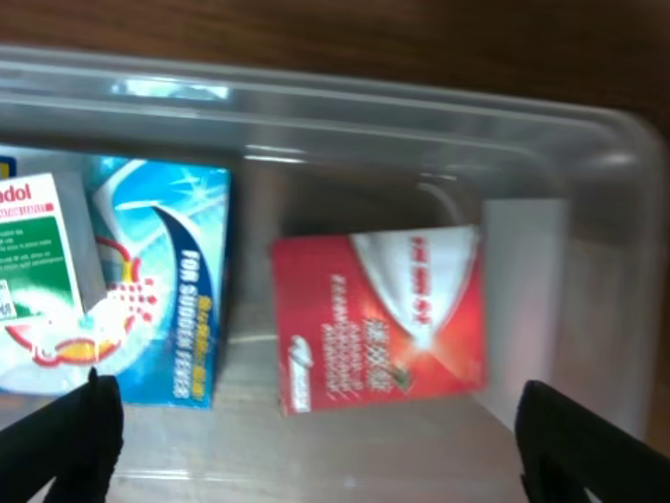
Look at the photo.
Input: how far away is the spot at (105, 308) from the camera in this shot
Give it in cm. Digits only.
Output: 17.9
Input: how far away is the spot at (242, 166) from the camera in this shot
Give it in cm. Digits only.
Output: 20.9
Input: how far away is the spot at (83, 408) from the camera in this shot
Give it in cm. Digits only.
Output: 7.9
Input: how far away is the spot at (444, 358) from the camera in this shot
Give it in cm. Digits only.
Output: 18.7
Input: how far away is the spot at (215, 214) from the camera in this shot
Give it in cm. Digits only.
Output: 17.8
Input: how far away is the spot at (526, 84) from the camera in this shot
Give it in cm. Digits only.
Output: 22.3
